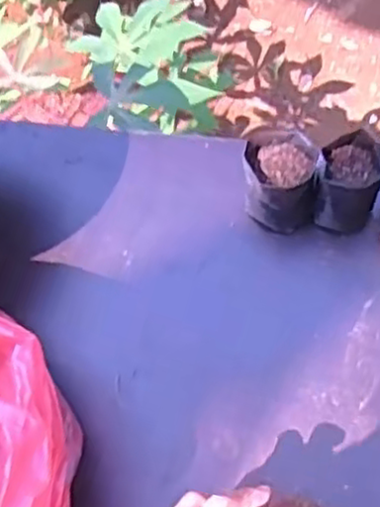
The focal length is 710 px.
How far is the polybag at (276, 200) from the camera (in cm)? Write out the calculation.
Opposite edges: (281, 129), (281, 233)
Physical span ~ 9.4 cm
Span in pixels = 233 - 129 = 104 px
Depth = focal length * physical span / span in pixels = 710 * 9.4 / 104 = 64.2 cm
